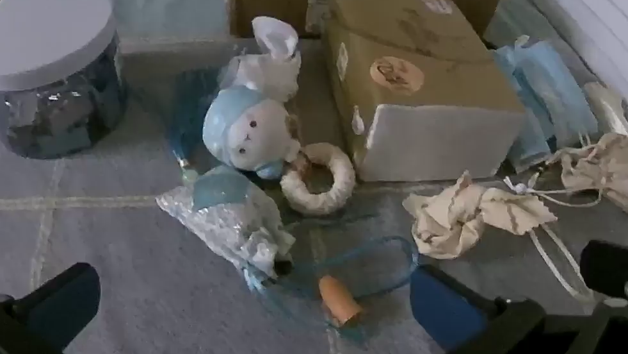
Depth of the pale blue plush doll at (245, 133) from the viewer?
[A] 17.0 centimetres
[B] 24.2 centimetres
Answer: B
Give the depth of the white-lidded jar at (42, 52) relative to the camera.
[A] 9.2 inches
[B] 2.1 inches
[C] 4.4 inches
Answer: A
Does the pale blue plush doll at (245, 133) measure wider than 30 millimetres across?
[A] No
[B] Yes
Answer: B
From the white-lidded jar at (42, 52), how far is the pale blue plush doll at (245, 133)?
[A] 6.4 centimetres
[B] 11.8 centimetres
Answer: B
